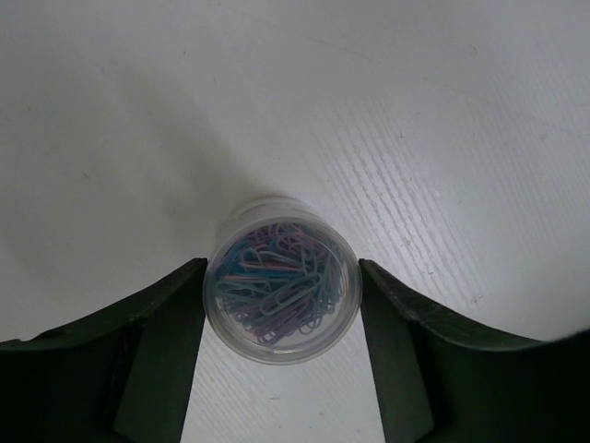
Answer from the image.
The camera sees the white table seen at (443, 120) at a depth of 7 in.
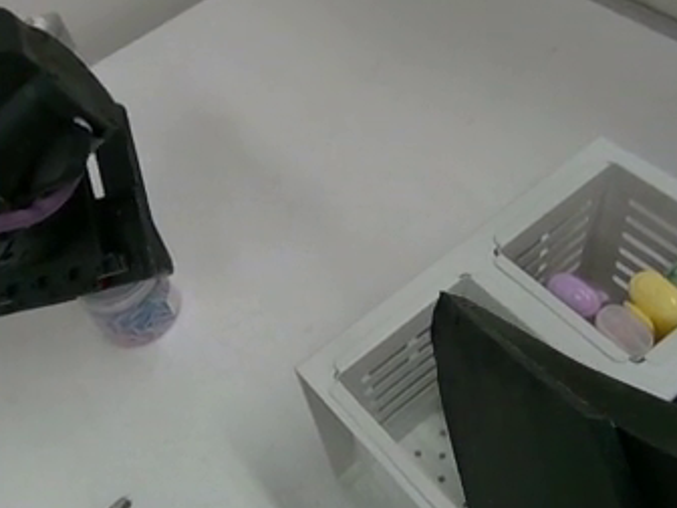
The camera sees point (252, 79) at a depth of 26 in.
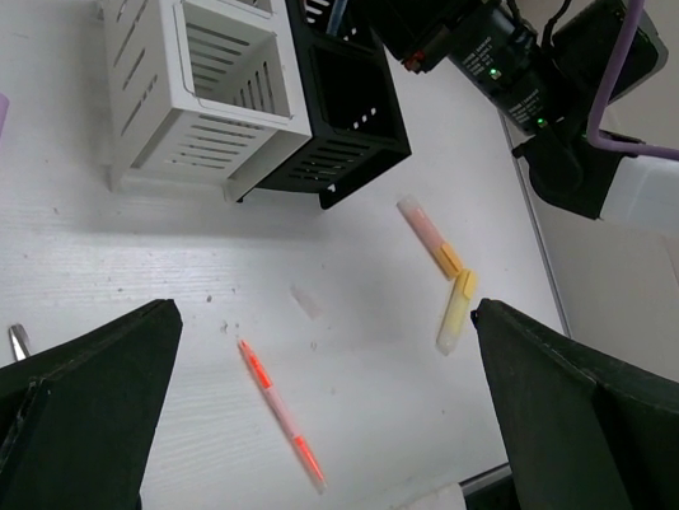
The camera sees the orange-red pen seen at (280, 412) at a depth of 16 in.
